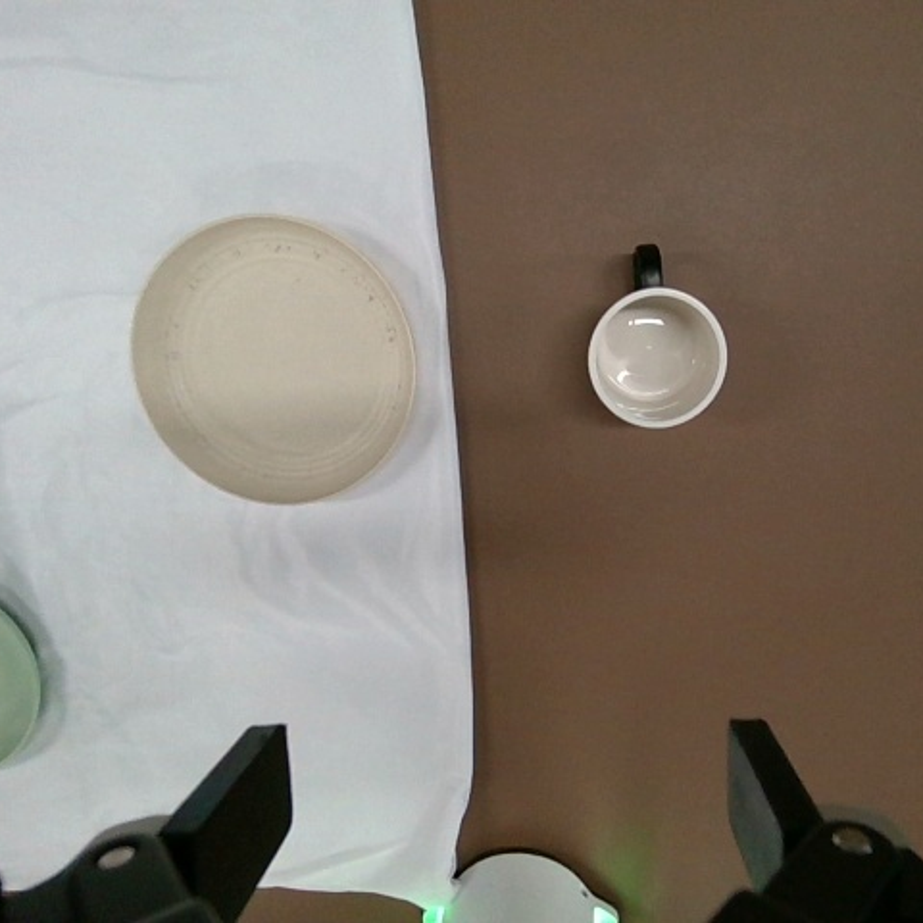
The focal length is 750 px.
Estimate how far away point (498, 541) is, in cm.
63.6
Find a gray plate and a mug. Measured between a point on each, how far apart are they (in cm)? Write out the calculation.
Gray plate: pixel (274, 358), depth ≈ 59.9 cm
Mug: pixel (658, 358), depth ≈ 59.3 cm
Offset in the image plane ≈ 30.9 cm
Depth offset = 59.9 - 59.3 = 0.6 cm
Distance = √(offset in the image plane² + depth offset²) = √(30.9² + 0.6²) = 30.9 cm
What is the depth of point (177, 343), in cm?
59.5
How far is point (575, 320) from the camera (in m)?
0.59
